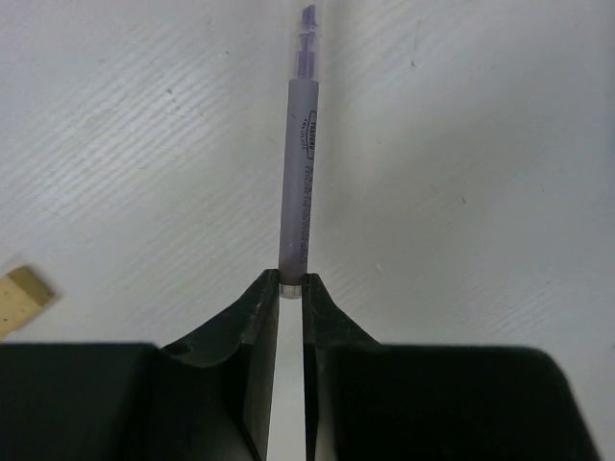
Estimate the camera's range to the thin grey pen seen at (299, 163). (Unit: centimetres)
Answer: 13.8 cm
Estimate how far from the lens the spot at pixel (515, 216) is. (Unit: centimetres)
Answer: 18.6 cm
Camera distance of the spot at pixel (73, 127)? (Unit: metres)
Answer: 0.164 m
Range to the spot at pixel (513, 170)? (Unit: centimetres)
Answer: 17.9 cm
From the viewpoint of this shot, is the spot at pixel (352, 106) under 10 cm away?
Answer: no
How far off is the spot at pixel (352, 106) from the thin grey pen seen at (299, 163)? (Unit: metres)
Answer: 0.049 m
